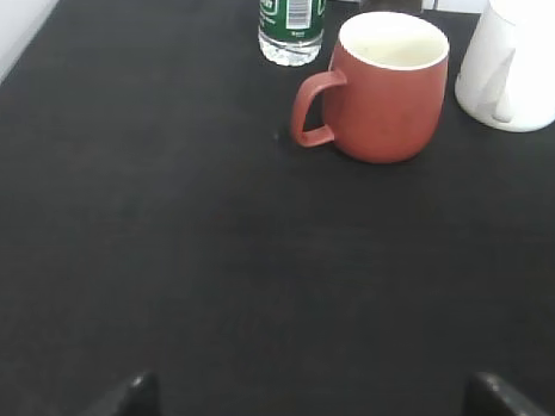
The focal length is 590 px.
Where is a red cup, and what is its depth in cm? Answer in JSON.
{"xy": [382, 85], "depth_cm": 40.7}
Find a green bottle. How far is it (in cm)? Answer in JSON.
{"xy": [291, 14], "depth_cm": 49.9}
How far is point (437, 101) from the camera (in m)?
0.425
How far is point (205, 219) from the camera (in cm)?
39.3
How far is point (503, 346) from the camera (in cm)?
34.0
